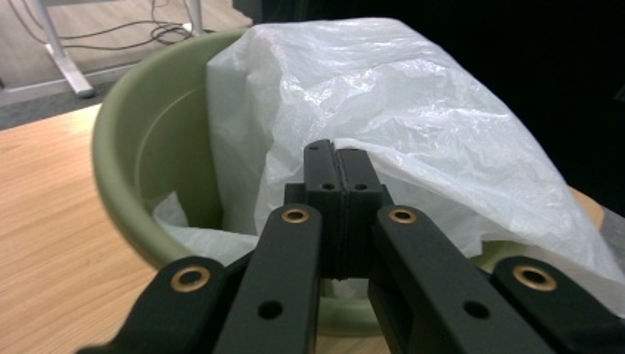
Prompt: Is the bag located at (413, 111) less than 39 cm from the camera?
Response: yes

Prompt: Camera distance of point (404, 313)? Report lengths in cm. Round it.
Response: approximately 7 cm

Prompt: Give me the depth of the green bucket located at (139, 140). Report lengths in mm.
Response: approximately 169 mm

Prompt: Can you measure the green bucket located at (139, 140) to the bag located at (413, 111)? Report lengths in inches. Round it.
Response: approximately 6 in

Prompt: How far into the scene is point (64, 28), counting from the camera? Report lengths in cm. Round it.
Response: approximately 180 cm

